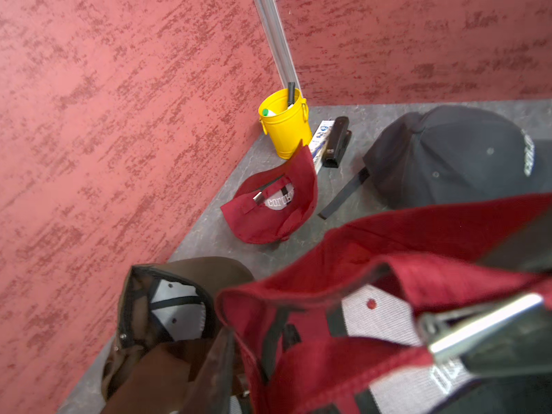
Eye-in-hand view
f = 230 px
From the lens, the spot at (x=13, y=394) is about 36 cm away.
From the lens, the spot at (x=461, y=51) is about 47 cm away.
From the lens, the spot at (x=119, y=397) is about 22 cm away.
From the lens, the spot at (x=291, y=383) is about 7 cm away.
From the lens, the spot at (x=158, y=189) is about 47 cm away.
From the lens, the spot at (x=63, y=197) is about 35 cm away.
